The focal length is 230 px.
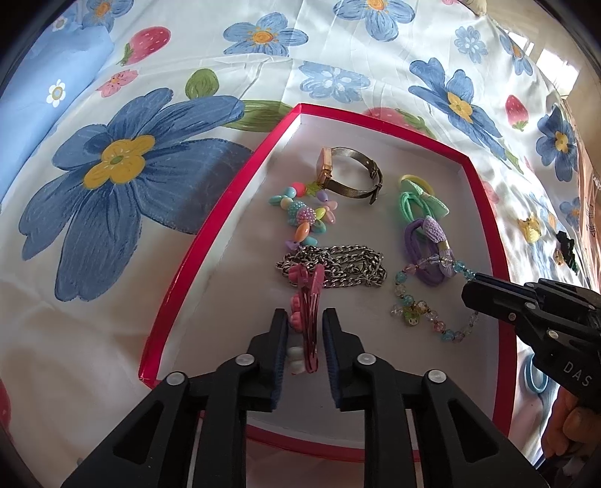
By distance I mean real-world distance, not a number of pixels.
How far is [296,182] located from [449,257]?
131mm

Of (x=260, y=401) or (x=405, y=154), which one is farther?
(x=405, y=154)

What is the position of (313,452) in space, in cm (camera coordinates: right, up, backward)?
(0.4, -8.8, -7.6)

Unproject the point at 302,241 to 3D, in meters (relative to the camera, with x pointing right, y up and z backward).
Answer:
(-0.001, 0.010, -0.152)

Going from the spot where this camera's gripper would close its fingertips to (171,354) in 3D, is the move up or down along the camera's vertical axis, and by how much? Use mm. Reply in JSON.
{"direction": "down", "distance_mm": 18}

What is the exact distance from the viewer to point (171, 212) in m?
0.144

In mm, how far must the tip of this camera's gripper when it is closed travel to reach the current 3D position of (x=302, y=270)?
27

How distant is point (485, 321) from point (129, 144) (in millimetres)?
360

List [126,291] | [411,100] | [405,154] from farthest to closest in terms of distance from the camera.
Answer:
[411,100], [405,154], [126,291]

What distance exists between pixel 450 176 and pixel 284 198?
196mm

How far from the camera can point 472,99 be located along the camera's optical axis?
0.360 meters

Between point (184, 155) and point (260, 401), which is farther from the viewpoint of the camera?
point (184, 155)

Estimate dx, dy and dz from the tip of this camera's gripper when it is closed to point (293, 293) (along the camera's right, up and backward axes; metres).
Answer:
(-0.006, 0.013, -0.007)

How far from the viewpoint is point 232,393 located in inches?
2.41

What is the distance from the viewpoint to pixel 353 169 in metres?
0.201

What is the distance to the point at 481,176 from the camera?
0.242 meters

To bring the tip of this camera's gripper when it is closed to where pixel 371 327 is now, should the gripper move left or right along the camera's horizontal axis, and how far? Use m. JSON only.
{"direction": "right", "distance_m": 0.041}

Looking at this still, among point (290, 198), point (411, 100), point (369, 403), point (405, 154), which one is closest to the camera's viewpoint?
point (369, 403)

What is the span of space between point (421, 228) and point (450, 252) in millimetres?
29

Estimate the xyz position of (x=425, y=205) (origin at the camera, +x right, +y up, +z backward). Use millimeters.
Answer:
(98, 42, -168)

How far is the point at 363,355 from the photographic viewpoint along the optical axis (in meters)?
0.080

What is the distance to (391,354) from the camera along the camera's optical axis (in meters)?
0.124

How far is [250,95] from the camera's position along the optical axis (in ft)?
0.766

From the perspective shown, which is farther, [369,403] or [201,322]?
[201,322]

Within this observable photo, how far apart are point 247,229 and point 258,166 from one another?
0.055 meters

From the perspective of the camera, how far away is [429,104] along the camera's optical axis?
0.310 m

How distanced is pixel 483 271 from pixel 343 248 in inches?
4.92
